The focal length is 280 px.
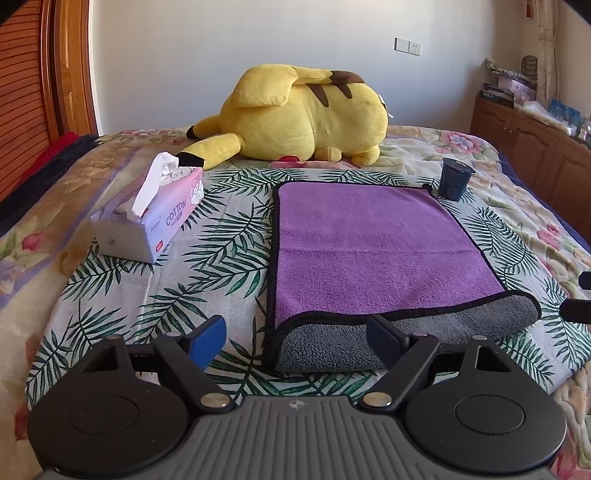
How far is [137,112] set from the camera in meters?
1.27

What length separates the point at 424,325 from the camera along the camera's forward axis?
213mm

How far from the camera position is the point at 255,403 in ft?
0.19

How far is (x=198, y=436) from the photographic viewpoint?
0.149 ft

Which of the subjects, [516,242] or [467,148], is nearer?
[516,242]

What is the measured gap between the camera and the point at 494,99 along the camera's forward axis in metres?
1.17

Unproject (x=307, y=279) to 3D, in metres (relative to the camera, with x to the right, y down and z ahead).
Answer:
(0.008, 0.022, 0.261)

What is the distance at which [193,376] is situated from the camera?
69 millimetres

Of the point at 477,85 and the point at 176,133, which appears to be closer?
the point at 176,133

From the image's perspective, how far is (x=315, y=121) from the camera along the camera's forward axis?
1.733 ft

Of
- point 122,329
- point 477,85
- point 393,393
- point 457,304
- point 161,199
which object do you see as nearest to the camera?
point 393,393

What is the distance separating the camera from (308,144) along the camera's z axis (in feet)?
1.77

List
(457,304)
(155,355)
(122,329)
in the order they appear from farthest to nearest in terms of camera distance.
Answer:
(457,304) > (122,329) > (155,355)

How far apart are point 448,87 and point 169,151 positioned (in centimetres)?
165.4

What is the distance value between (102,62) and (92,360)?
1865mm

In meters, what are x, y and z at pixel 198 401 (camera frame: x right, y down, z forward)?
(-0.025, 0.036, 0.058)

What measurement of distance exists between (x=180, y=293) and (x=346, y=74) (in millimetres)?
558

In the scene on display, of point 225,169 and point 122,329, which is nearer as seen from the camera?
point 122,329

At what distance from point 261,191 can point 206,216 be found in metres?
0.10

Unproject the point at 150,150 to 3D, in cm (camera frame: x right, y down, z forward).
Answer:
(-36.9, -26.2, 57.5)

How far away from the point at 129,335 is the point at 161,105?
158.0 cm

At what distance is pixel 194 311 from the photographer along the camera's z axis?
0.22 m

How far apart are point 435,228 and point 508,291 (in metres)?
0.15
